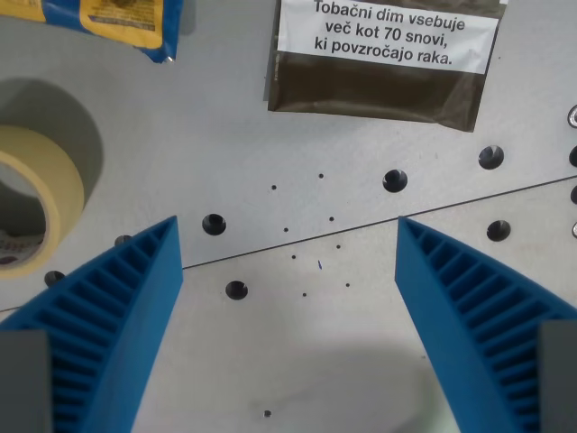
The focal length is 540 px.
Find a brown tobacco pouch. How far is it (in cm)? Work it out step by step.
Position in the image: (383, 63)
Edge pixels: (272, 43), (488, 66)
Apparent span = sqrt((488 - 272)^2 + (66 - 43)^2) = 217 px
Physical span: about 14.4 cm
Distance from the camera = focal length * physical span / apparent span = 540 * 14.4 / 217 = 35.8 cm
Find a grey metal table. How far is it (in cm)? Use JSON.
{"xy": [297, 361], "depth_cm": 47.2}
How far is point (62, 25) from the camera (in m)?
0.330
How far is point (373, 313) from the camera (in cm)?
45.3
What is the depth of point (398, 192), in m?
0.408
